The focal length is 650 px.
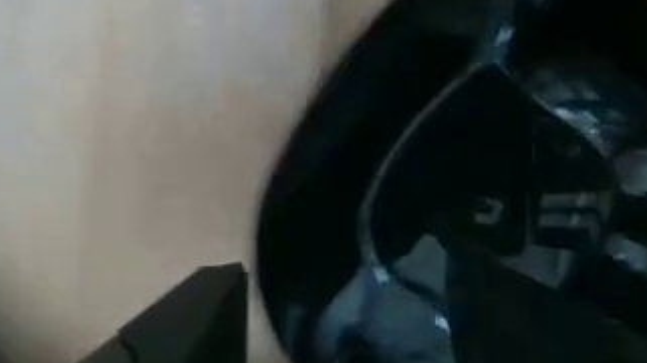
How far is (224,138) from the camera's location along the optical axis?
14.4 cm

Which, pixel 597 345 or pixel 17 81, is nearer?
pixel 597 345

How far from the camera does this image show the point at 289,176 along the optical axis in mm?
137

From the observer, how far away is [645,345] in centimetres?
7.3

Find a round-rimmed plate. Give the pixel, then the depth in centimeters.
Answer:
[577, 194], 12.9 centimeters

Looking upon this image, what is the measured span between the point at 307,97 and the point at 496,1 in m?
0.043

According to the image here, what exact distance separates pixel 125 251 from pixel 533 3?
104mm

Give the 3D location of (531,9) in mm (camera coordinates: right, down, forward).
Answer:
(39, -32, 124)

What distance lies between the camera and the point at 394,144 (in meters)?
0.131

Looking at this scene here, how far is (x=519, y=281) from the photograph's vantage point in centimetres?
9.3

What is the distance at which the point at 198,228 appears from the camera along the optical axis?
0.493 feet

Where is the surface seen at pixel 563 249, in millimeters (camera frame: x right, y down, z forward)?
(47, 13, 131)

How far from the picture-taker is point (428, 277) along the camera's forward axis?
135 mm

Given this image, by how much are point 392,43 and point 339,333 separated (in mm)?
62

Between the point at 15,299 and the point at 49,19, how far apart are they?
70mm

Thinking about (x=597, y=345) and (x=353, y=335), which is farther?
(x=353, y=335)

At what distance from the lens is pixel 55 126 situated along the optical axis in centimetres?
14.6
